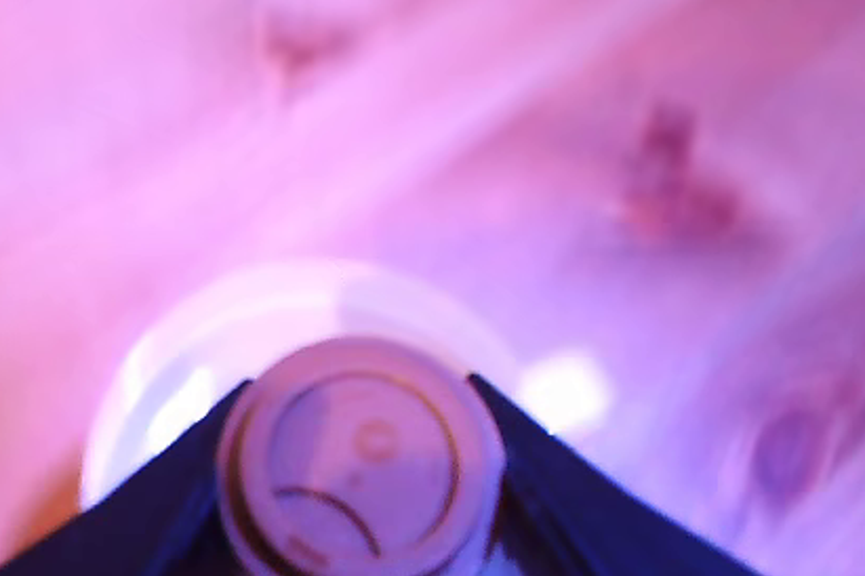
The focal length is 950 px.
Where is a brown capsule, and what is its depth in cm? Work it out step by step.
Position in the image: (360, 480)
Endpoints: (217, 449), (492, 518)
Size in pixels = √((492 - 217)² + (518 - 449)²) = 284 px
Actual size ≈ 3.0 cm
Depth = focal length × actual size / size in pixels = 950 × 3.0 / 284 = 10.0 cm
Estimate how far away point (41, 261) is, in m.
0.263
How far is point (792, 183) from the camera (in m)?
0.307
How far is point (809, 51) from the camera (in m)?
0.337
